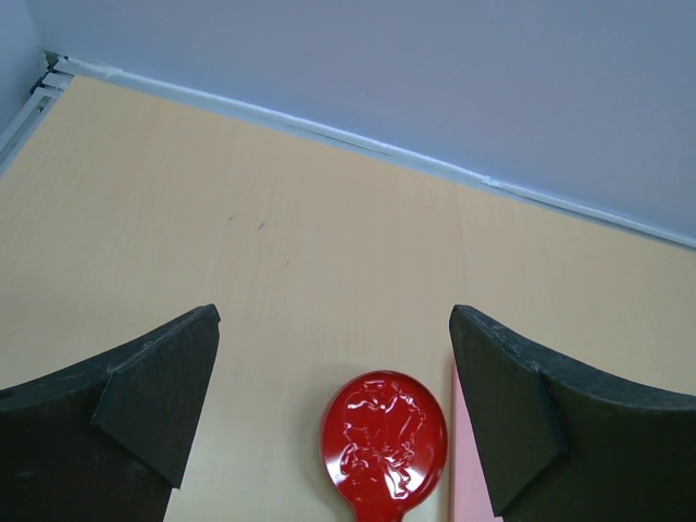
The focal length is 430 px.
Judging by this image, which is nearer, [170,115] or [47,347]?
[47,347]

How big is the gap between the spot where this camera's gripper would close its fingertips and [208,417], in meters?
0.25

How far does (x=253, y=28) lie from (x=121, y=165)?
8.45 inches

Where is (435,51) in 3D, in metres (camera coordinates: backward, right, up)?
(-0.490, 0.098, 0.249)

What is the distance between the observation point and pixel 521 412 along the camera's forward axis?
9.2cm

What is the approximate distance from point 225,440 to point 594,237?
1.908 feet

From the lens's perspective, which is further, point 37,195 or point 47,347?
point 37,195

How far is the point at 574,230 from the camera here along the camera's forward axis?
2.065 ft

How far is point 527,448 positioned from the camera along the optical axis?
89 millimetres

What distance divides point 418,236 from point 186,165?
0.28 meters

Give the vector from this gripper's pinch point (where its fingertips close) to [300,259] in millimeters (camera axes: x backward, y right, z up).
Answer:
(-304, -48, 24)

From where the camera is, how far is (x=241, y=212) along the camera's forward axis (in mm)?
461

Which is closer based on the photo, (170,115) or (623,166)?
(170,115)

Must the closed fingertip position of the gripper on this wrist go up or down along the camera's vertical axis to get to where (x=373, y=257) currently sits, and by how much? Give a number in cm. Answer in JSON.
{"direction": "up", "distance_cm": 2.7}

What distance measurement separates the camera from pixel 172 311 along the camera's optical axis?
1.259ft

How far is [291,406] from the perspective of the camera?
37.3 cm

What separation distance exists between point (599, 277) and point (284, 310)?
448 mm

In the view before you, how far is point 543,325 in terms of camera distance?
51.1 cm

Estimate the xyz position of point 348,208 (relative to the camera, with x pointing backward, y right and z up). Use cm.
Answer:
(-51.3, -0.3, 7.1)

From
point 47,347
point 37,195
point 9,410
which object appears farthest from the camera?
point 37,195

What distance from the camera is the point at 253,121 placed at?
1.799 feet

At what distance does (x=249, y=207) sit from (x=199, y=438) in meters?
0.24

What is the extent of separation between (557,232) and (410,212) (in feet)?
0.77

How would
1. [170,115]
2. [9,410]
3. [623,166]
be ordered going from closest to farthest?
[9,410], [170,115], [623,166]

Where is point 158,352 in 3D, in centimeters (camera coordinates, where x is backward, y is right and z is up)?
(-10.4, -4.7, -2.1)

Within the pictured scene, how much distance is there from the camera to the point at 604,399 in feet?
0.22

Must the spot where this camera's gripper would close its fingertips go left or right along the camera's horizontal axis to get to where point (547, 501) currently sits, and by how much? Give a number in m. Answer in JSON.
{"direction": "right", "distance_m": 0.044}
